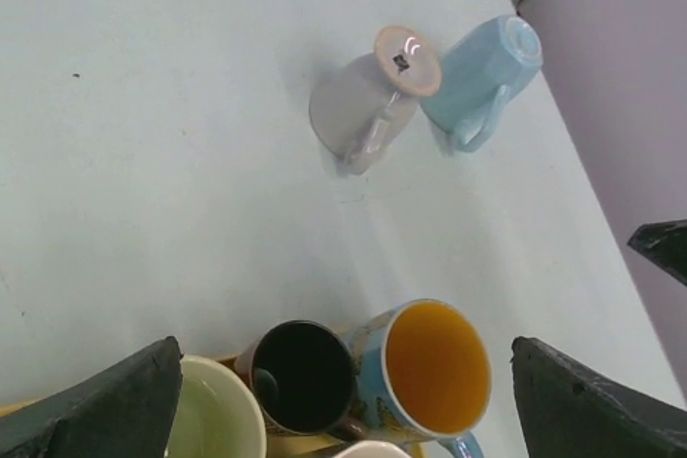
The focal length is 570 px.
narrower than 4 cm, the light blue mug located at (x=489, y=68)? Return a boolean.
false
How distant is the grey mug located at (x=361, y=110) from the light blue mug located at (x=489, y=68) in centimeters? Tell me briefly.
14.8 cm
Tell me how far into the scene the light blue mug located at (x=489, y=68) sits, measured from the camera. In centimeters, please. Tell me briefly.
That's 53.0 cm.
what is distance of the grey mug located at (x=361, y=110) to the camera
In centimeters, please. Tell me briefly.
Roughly 46.8 cm.
